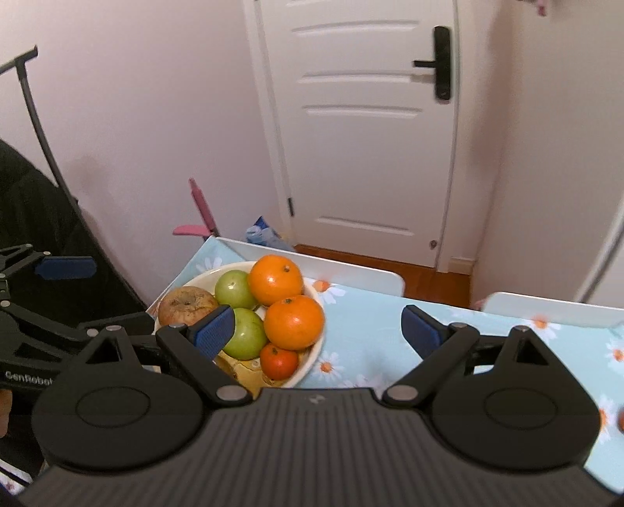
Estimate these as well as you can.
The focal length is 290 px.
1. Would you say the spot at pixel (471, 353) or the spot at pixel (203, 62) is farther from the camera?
The spot at pixel (203, 62) is deeper.
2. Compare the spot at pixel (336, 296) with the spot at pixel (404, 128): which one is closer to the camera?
The spot at pixel (336, 296) is nearer.
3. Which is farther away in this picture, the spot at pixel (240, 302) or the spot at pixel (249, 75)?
That would be the spot at pixel (249, 75).
